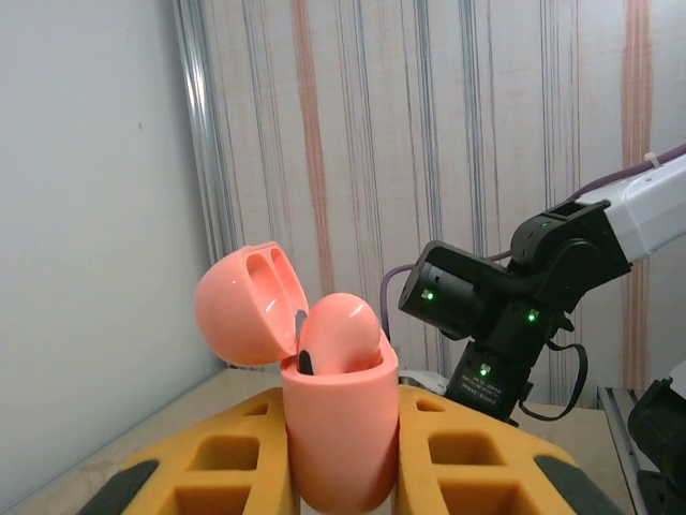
the case at (x=339, y=424)/the spot at (x=416, y=314) farther from lens - The spot at (x=416, y=314).
distant one of the spot at (x=397, y=61), the spot at (x=19, y=153) - The spot at (x=397, y=61).
the spot at (x=301, y=245) vs the spot at (x=68, y=234) depth delta - 7.0 inches.
camera range to the spot at (x=349, y=42) - 29.3 inches.
